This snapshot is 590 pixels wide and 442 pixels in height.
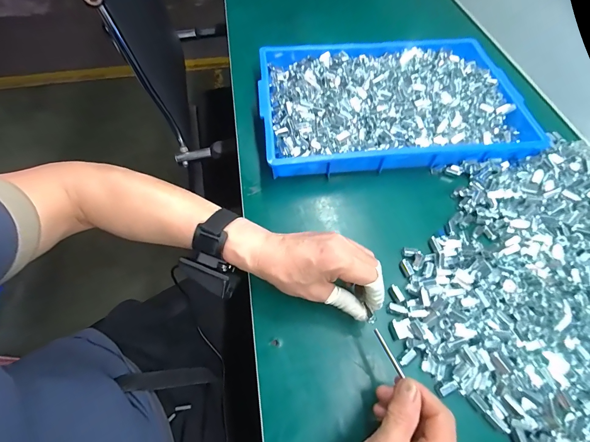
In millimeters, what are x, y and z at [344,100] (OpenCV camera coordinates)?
(78, -191, 470)

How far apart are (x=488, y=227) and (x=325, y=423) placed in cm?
32.5

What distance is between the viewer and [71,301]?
114.5cm

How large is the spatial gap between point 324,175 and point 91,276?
1.151 meters

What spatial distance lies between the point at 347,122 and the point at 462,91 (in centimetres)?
21.4

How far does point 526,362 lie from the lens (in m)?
0.308

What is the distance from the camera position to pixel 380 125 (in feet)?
1.499

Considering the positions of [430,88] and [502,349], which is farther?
[430,88]

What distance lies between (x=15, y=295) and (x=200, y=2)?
212.5 cm

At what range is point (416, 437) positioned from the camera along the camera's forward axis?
0.244 m

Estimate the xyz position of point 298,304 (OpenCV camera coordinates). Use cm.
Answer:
(0.4, 10.2, 36.0)

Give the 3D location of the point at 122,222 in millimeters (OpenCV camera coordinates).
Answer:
(-188, 1, 322)

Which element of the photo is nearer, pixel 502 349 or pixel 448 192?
pixel 502 349

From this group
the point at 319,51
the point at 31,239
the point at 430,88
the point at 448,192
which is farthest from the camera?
the point at 319,51

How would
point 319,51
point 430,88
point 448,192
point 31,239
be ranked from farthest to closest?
point 319,51
point 430,88
point 448,192
point 31,239

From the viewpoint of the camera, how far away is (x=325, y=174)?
459 millimetres

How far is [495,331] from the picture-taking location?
32.4 cm

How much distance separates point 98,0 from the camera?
41.4 centimetres

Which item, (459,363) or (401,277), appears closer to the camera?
(459,363)

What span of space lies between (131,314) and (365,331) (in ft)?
1.264

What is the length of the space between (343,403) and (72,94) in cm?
227.9

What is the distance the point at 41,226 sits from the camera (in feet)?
0.886

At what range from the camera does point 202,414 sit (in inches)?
16.73
